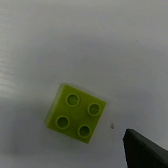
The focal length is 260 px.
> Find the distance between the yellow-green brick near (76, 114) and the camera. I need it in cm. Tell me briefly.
Seen from the camera, the yellow-green brick near (76, 114) lies at a depth of 17.4 cm.
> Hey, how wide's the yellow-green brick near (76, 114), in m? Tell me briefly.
A gripper closing on the yellow-green brick near (76, 114) needs an opening of about 0.034 m.
